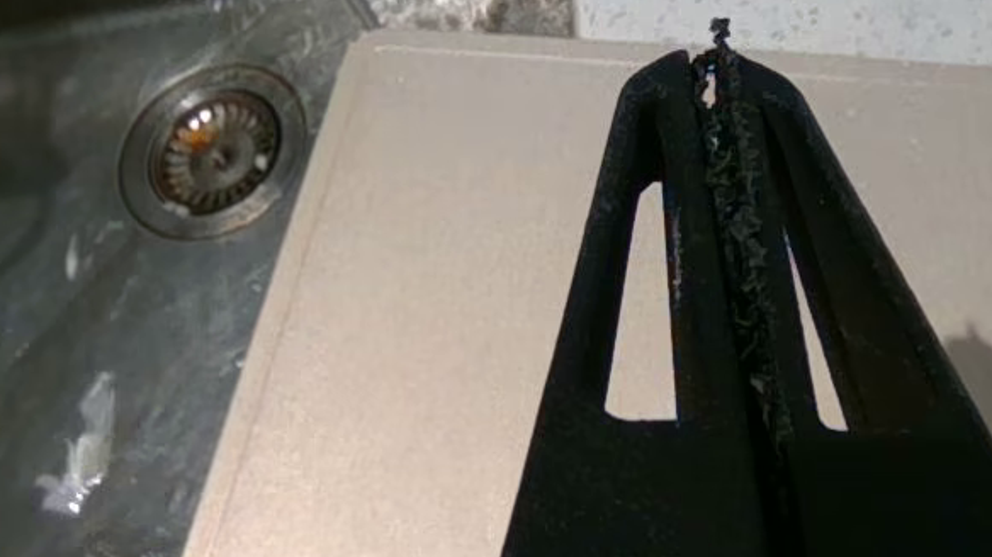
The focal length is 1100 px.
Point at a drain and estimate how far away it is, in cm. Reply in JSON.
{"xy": [211, 162], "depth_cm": 63.5}
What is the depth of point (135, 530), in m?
0.53
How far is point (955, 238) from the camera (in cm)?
32.1
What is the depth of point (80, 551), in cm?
52.9
